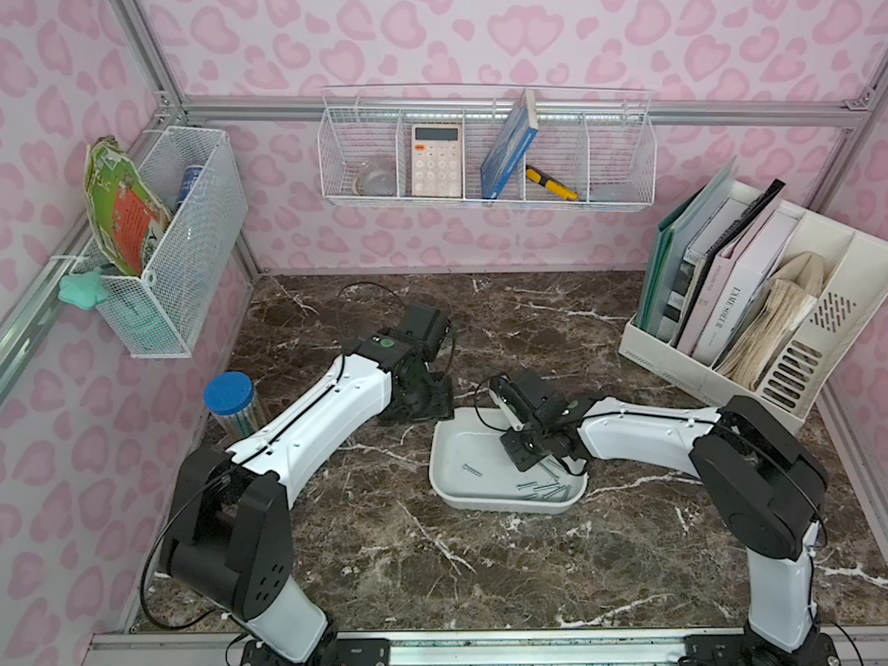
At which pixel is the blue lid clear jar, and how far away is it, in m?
(228, 395), 0.794 m
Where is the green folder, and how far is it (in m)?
(674, 235), 0.847 m
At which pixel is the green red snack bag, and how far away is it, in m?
(124, 210), 0.768 m
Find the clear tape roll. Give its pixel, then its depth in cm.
(371, 182), 95.6 cm
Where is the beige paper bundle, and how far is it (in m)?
(791, 297), 0.882 m
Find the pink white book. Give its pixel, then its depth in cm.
(751, 254), 88.7 cm
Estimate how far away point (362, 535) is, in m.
0.870
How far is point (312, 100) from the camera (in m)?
0.948
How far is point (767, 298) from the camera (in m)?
0.894
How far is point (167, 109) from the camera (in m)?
0.925
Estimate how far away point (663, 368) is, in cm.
103.2
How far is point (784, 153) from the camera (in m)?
1.061
